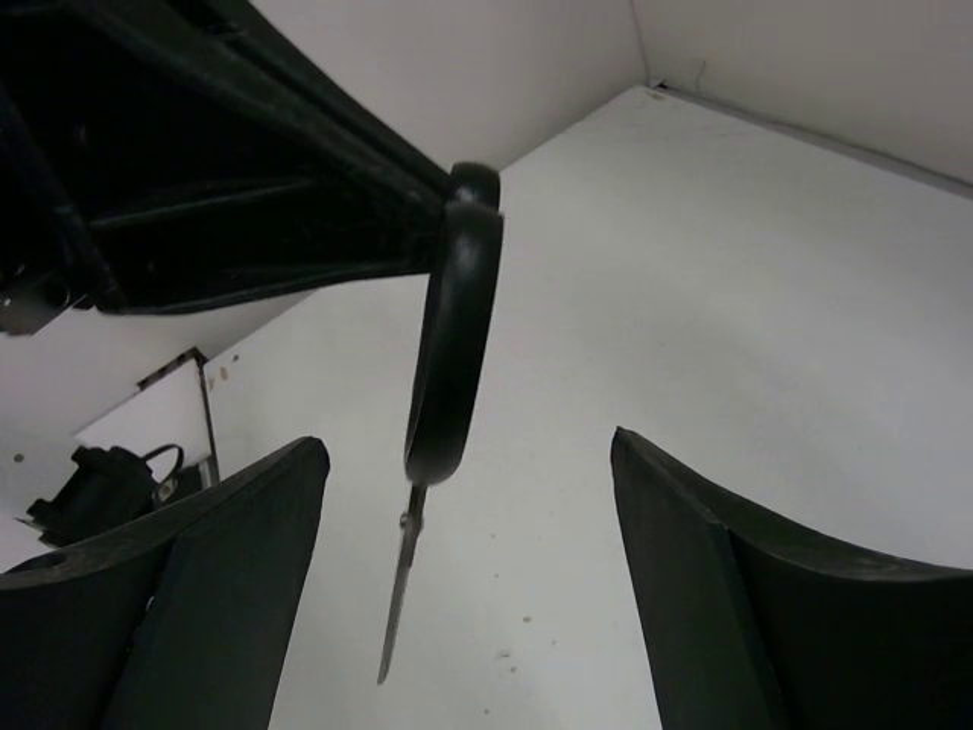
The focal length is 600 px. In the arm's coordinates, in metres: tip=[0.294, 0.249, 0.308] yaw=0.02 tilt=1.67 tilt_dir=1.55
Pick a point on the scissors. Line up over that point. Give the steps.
Scissors: at (453, 342)
Spot straight below the gripper: below the image
Error right in the image ≈ 0.014 m
Error up in the image ≈ -0.011 m (measured in the arm's xy plane; from this camera angle, the point appears above the landing spot)
Image right, in the arm's axes = (cos(yaw), sin(yaw)) = (cos(0.02), sin(0.02)) = (1.000, 0.020)
Image up, in the arm's axes = (-sin(yaw), cos(yaw)) = (-0.020, 1.000)
Move = error right × image right + error up × image up = 0.014 × (1.000, 0.020) + (-0.011) × (-0.020, 1.000) = (0.014, -0.011) m
Target = tip + move = (0.294, 0.249) + (0.014, -0.011) = (0.308, 0.238) m
Length of the move = √(0.014² + (-0.011)²) = 0.018 m
Lined up to begin with (within 0.02 m)? 0.018 < 0.02, so yes
